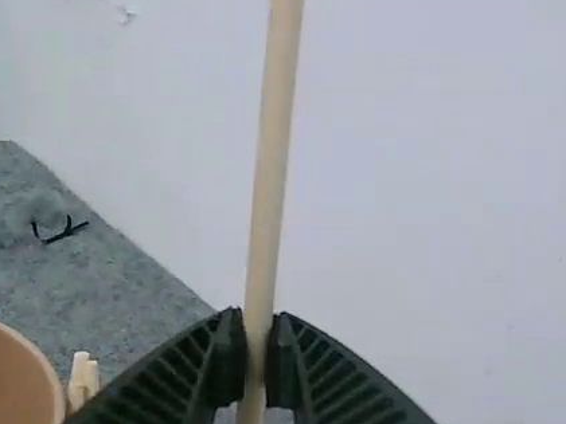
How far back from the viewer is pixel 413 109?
1.212ft

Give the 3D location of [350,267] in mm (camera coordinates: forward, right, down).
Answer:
(421, 47, 39)

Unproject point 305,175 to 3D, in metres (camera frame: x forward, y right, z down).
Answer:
(0.429, 0.016, -0.026)

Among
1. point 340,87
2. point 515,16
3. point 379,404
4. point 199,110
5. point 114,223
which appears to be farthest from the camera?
point 114,223

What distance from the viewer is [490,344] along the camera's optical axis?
0.369 meters

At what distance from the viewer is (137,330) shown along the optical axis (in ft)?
1.438

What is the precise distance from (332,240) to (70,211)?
0.251 meters

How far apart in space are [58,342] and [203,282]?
137 millimetres

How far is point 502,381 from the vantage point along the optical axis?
368mm

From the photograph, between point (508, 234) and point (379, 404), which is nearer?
point (379, 404)

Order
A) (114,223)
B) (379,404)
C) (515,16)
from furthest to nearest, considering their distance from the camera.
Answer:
(114,223) → (515,16) → (379,404)

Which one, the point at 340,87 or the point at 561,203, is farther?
the point at 340,87

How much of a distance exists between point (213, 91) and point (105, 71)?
131 mm

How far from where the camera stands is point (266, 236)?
0.124 metres

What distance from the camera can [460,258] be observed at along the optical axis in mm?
369

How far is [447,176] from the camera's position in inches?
14.34

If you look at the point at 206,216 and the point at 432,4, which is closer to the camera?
the point at 432,4

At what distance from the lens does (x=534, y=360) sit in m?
0.353

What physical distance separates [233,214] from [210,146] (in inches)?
2.21

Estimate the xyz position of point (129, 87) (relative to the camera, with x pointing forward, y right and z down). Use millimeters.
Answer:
(526, -132, -107)

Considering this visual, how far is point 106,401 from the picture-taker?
3.70 inches

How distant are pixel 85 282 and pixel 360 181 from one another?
0.224 m

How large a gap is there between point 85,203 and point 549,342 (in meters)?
0.405
